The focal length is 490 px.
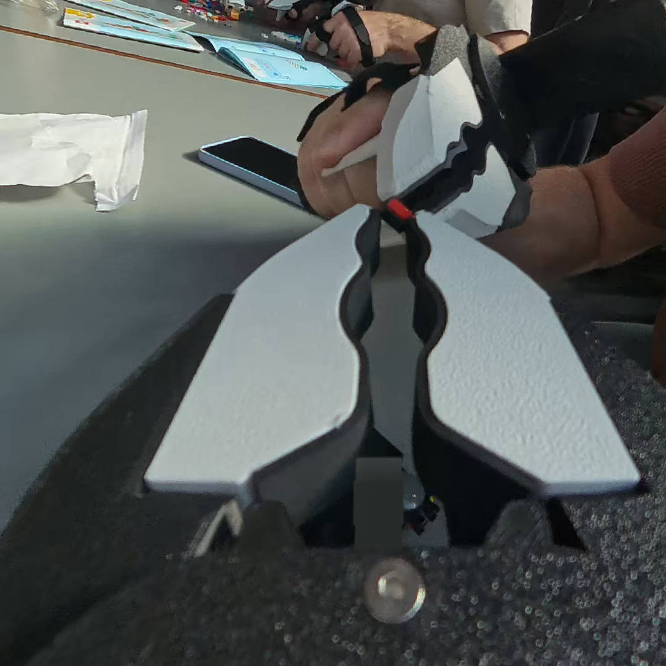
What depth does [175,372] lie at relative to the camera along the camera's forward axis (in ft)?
0.282

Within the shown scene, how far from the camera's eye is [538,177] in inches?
15.50

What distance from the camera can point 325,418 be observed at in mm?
76

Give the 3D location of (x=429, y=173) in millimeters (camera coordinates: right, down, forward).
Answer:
(31, -52, 145)

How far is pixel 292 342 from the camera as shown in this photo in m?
0.088

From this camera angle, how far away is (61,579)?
0.212 ft

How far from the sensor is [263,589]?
0.186 feet

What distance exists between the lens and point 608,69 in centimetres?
19.5

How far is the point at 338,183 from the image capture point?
0.776ft

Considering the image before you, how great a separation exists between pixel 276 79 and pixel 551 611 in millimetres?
753

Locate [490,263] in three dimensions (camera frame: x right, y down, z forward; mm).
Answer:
(34, -16, 99)

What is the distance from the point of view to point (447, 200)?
0.151 meters

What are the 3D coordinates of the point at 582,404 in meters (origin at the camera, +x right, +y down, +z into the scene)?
(0.038, 0.010, 0.072)
